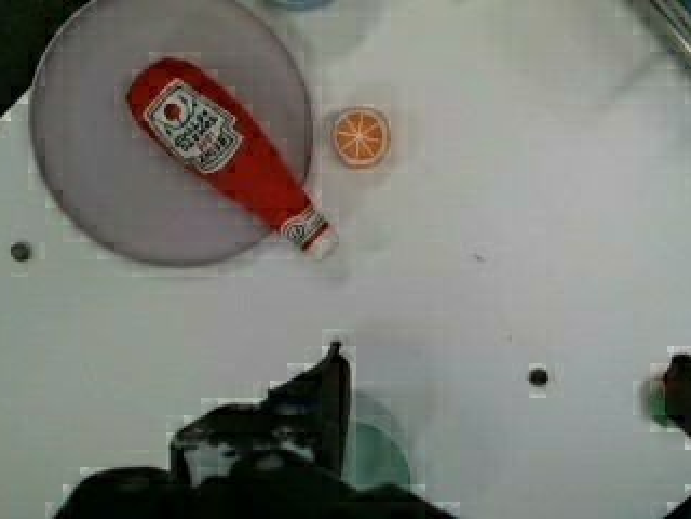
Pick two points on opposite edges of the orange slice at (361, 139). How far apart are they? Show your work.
Actual size ≈ 4.9 cm
Edge pixels: (361, 109), (361, 167)
Size in the image = 167 - 109 = 58 px
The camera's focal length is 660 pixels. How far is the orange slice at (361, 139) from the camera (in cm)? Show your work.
Distance from the camera = focal length * actual size / size in the image = 660 * 4.9 / 58 = 55.8 cm
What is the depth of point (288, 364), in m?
0.58
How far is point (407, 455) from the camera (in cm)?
57.4
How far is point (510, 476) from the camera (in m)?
0.57
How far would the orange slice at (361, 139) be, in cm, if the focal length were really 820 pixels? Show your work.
Distance from the camera = focal length * actual size / size in the image = 820 * 4.9 / 58 = 69.3 cm
